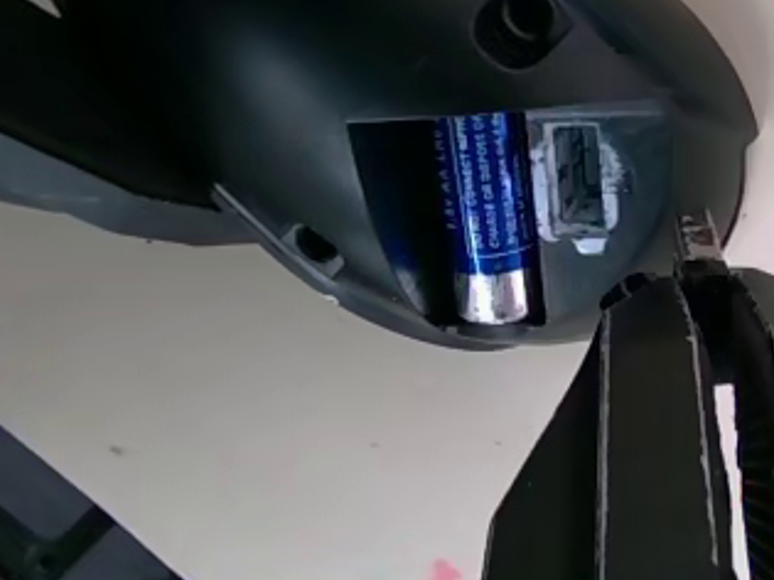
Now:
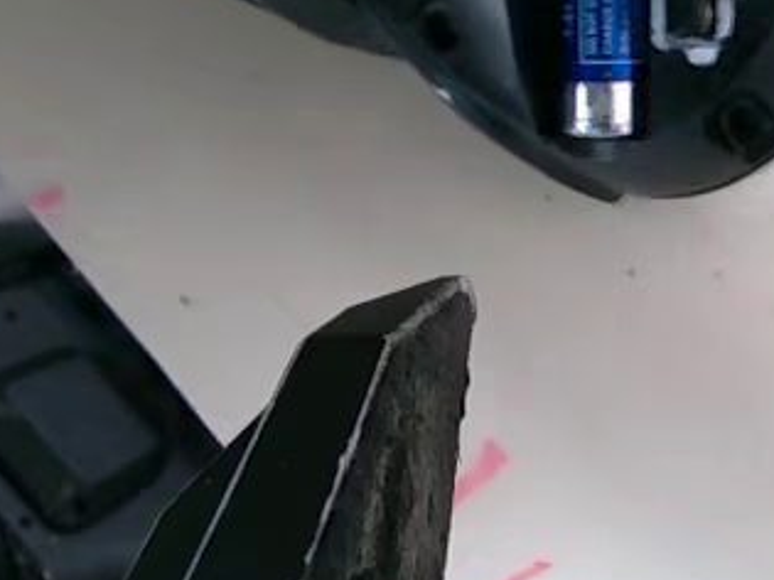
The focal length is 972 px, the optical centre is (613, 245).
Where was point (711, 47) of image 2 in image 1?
[599, 237]
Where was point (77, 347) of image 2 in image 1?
hidden
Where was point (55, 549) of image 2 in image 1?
out of view
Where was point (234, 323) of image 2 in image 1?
[167, 477]
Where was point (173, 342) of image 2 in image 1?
[108, 497]
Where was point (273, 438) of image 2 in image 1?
on the gripper
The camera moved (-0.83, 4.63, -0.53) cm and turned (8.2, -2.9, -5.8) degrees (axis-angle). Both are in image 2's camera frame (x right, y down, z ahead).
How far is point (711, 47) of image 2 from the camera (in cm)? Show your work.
Same point in image 1: (599, 237)
Lens distortion: small
With the camera's turn undone = (599, 237) rotated by (-8.2, 2.9, 5.8) degrees = (642, 378)
Disparity in y = 378 - 47 = 331 px
Pixels from centre = 378 - 245 = 133 px
Depth = (focal length * move down - pixels from centre * move ahead) / disparity = (972 * 4.63 - 133 * (-0.53)) / 331 = (4500.36 - (-70.49)) / 331 = 4570.85 / 331 = 13.8 cm
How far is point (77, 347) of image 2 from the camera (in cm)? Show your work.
Same point in image 1: hidden, so can't triangulate
Depth by eye ~ 35.0 cm
